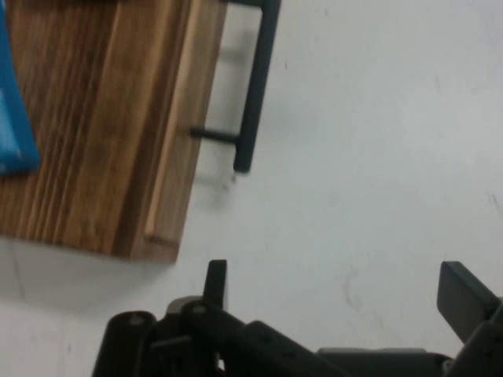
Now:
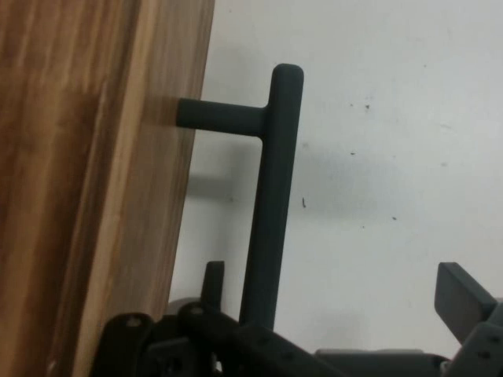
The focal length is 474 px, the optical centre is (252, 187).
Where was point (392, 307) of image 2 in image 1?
[330, 128]
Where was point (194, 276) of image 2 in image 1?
[217, 108]
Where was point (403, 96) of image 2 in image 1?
[346, 11]
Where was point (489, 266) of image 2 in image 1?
[388, 107]
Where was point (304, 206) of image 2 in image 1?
[283, 72]
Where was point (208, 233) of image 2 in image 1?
[226, 85]
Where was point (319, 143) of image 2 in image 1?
[294, 36]
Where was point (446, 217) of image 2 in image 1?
[365, 80]
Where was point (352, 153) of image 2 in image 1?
[313, 43]
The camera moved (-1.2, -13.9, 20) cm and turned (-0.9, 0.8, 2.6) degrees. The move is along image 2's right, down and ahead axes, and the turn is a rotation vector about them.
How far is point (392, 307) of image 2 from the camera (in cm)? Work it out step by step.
In image 1: (330, 128)
Lens distortion: small
Corrected for the turn = (330, 128) rotated by (0.9, -0.8, -2.6) degrees = (320, 117)
Shift in y = 117 − 307 = -190 px
Pixels from centre = 117 − 187 = -70 px
Depth = (focal length × move down − pixels from centre × move ahead) / shift = (474 × (-13.9) − (-70) × 20) / (-190) = (-6588.6 − (-1400)) / (-190) = -5188.6 / (-190) = 27.3 cm
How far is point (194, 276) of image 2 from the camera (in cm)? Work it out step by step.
In image 1: (217, 108)
Lens distortion: small
Corrected for the turn = (217, 108) rotated by (0.9, -0.8, -2.6) degrees = (207, 102)
Shift in y = 102 − 276 = -174 px
Pixels from centre = 102 − 187 = -85 px
Depth = (focal length × move down − pixels from centre × move ahead) / shift = (474 × (-13.9) − (-85) × 20) / (-174) = (-6588.6 − (-1700)) / (-174) = -4888.6 / (-174) = 28.1 cm
